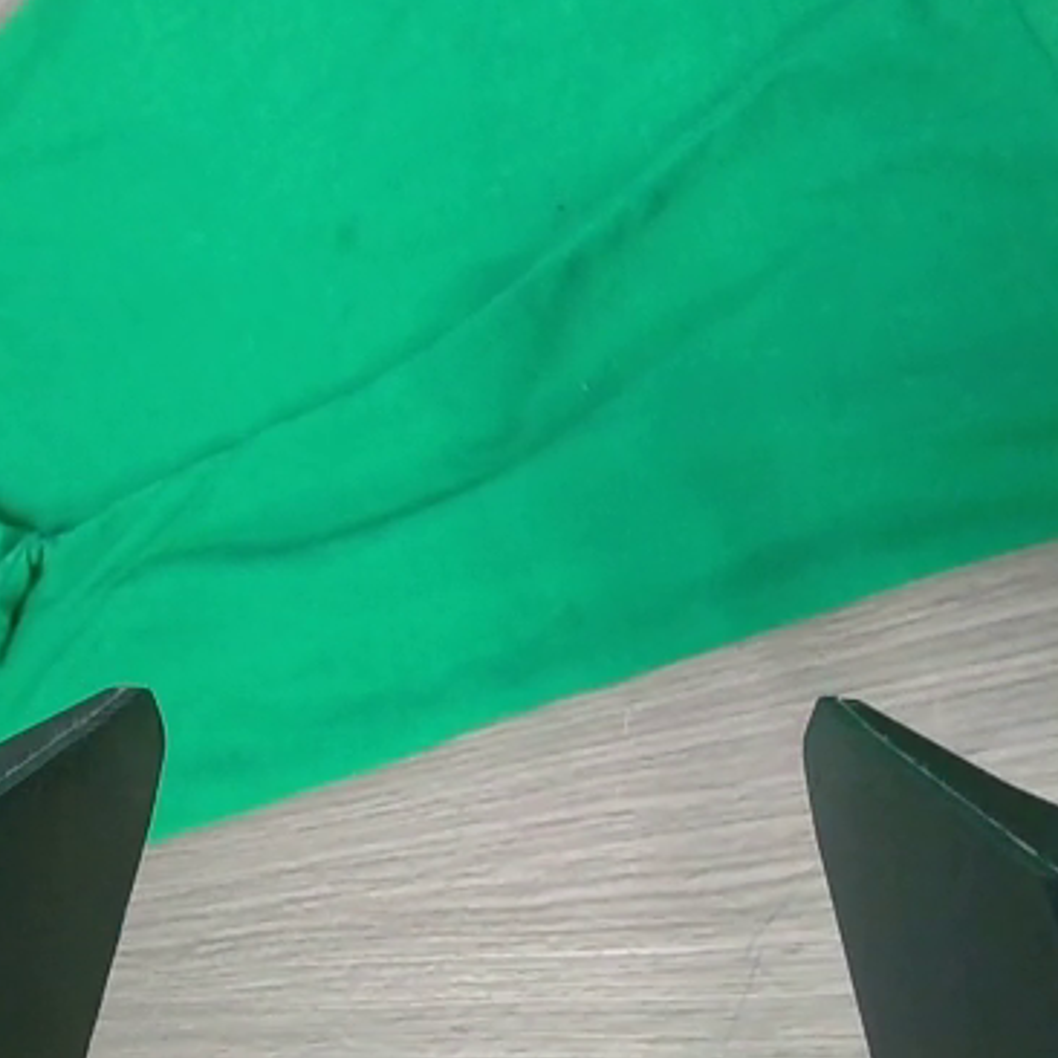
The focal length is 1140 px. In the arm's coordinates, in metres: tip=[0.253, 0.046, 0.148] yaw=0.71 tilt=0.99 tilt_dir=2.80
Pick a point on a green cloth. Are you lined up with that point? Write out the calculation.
Green cloth: at (423, 310)
Where the gripper would land if lowered straight down: (841, 622)
Offset right in the picture ≈ -0.120 m
Offset up in the picture ≈ 0.080 m
Picture right, in the arm's axes = (cos(yaw), sin(yaw)) = (cos(0.71), sin(0.71)) = (0.758, 0.652)
Picture up, in the arm's axes = (-sin(yaw), cos(yaw)) = (-0.652, 0.758)
Move = offset right * picture right + offset up * picture up = -0.120 * (0.758, 0.652) + 0.080 * (-0.652, 0.758) = (-0.143, -0.018) m
Target = tip + move = (0.253, 0.046) + (-0.143, -0.018) = (0.110, 0.028) m
Distance to move = sqrt((-0.143)^2 + (-0.018)^2) = 0.144 m
Lined up (within 0.02 m)? 0.144 >= 0.02, so no
